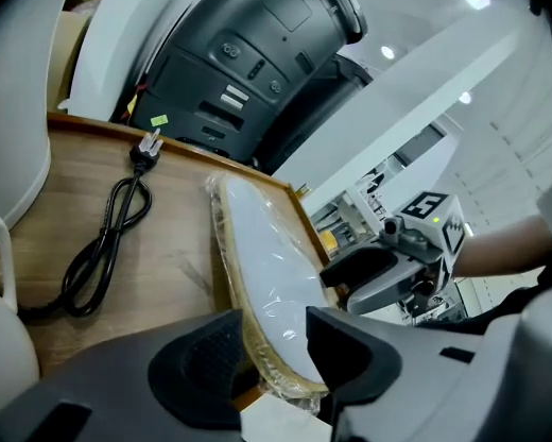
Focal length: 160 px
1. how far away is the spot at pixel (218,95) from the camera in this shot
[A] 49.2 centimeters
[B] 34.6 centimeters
A
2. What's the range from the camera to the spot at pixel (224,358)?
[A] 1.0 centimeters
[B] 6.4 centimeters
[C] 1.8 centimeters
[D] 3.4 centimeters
B
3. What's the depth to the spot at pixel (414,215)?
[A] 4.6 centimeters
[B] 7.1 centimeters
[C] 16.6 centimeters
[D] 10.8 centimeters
C
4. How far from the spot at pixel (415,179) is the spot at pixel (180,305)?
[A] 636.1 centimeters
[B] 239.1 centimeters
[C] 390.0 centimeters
A
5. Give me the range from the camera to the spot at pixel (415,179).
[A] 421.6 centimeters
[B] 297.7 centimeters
A
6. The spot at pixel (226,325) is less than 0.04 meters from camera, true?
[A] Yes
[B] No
B
